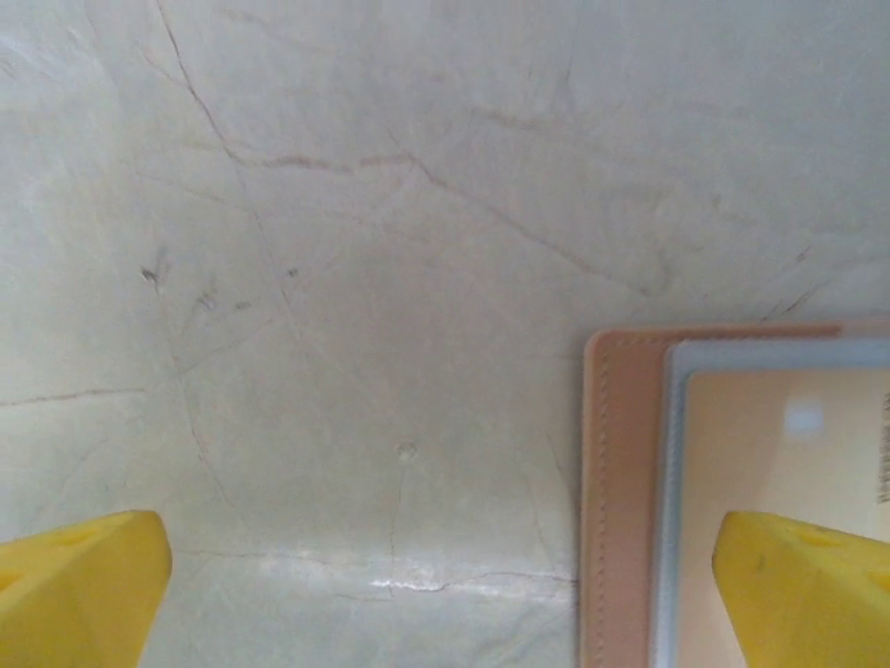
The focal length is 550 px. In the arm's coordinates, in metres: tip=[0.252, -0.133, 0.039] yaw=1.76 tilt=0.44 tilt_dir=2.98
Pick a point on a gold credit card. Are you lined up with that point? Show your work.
Gold credit card: at (793, 444)
Where the gripper would land: (422, 495)
Gap right in the picture ≈ 0.085 m
Gap up in the picture ≈ 0.008 m
Picture right, in the arm's axes = (cos(yaw), sin(yaw)) = (cos(1.76), sin(1.76)) = (-0.188, 0.982)
Picture up, in the arm's axes = (-sin(yaw), cos(yaw)) = (-0.982, -0.188)
Move = gap right * picture right + gap up * picture up = 0.085 * (-0.188, 0.982) + 0.008 * (-0.982, -0.188) = (-0.024, 0.082) m
Target = tip + move = (0.252, -0.133) + (-0.024, 0.082) = (0.228, -0.051) m
Length of the move = sqrt((-0.024)^2 + 0.082^2) = 0.085 m
Lined up (within 0.02 m)? 0.085 >= 0.02, so no
